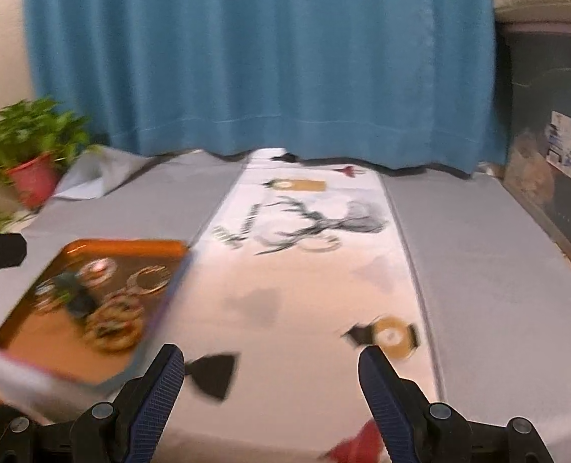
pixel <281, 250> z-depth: 44.1 centimeters
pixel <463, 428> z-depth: 5.9 centimeters
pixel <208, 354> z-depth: 28.7 centimeters
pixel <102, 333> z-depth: 29.8 centimeters
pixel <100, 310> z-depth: 32.1 centimeters
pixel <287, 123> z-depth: 72.7 centimeters
